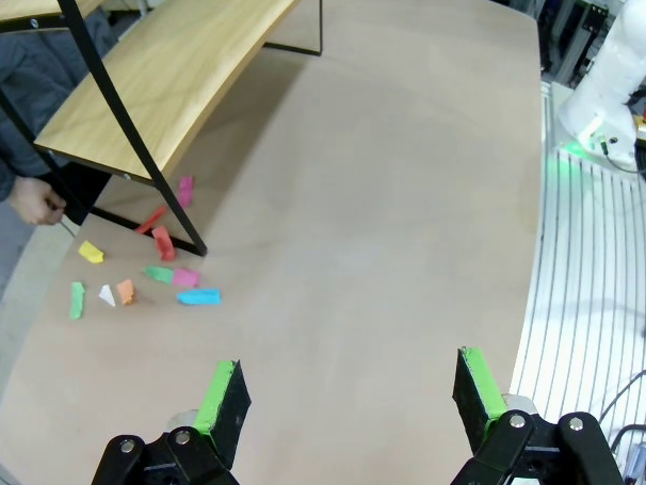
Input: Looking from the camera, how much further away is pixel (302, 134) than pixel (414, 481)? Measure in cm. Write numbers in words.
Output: nineteen centimetres
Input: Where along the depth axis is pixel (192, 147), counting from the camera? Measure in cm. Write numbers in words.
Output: fifty-four centimetres
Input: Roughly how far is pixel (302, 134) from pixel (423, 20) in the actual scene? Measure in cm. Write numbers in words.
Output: forty centimetres
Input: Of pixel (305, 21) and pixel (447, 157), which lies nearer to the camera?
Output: pixel (447, 157)
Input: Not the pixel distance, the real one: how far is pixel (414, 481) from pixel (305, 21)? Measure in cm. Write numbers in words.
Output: seventy-seven centimetres
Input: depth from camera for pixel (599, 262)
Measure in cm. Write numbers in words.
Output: sixty-one centimetres
